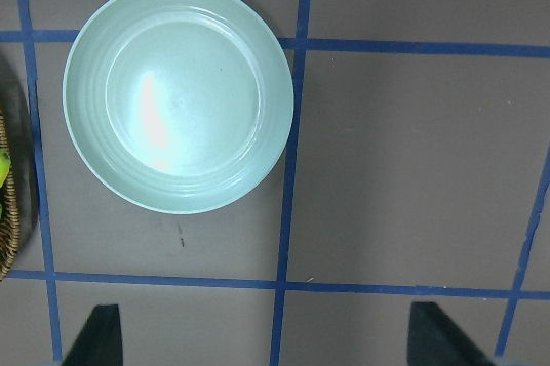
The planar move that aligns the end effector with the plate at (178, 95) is 6.3 cm left and 7.1 cm up.
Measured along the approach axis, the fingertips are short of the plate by 28.3 cm.
